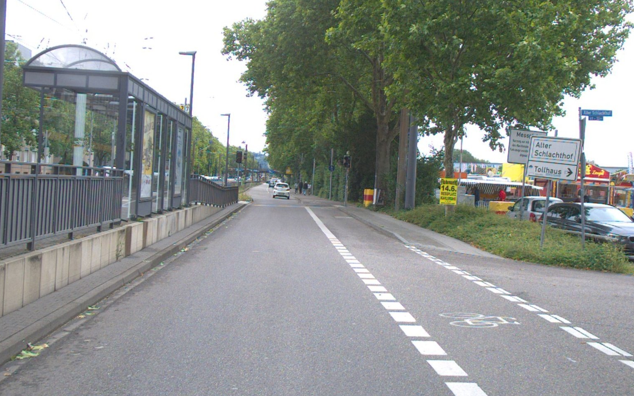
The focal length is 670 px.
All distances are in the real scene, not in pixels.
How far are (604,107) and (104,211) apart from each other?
1217 cm

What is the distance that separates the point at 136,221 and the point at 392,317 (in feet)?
22.9

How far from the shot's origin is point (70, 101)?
14158mm

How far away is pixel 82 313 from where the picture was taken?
7413 mm

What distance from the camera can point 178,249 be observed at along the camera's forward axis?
1421 centimetres

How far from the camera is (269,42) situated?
3486 centimetres

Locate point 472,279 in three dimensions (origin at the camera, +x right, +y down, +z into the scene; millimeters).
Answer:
(2582, 1292, 11173)

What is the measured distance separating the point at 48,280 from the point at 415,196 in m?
27.3

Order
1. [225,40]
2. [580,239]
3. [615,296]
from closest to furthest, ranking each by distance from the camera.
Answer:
[615,296], [580,239], [225,40]

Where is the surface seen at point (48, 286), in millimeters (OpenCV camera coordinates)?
(-3081, 963, 7633)

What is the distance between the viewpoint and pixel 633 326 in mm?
7775

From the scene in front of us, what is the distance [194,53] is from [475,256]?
10642 millimetres

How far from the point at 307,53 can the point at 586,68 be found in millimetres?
18937

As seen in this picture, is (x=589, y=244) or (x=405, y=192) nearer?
(x=589, y=244)

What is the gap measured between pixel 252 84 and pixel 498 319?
110ft

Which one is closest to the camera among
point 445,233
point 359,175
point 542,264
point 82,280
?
point 82,280

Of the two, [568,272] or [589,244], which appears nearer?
[568,272]

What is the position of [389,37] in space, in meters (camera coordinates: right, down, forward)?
(2.38, -5.05, 21.92)

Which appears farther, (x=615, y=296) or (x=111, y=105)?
(x=111, y=105)

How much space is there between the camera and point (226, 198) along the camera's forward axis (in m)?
33.2

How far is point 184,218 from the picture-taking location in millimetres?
18049

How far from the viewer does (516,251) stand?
1655cm

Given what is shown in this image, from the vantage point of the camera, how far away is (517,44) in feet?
68.6
